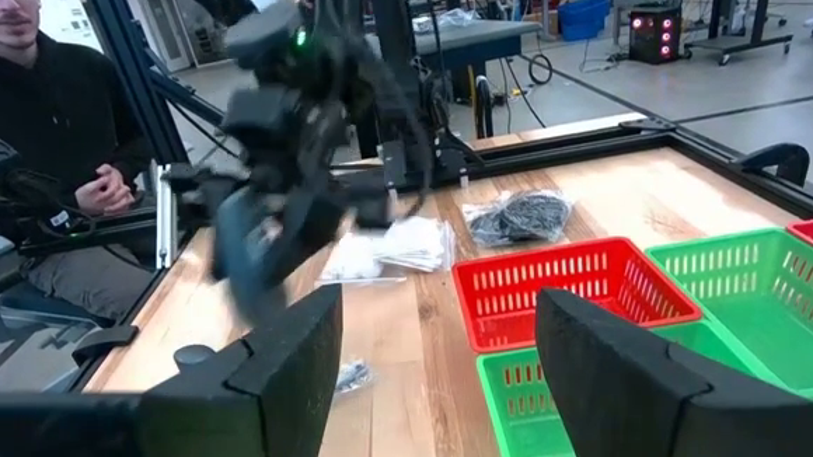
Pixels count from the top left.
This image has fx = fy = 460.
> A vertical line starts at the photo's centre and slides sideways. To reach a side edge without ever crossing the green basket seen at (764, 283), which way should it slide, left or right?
Left.
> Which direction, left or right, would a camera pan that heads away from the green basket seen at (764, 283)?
Left.
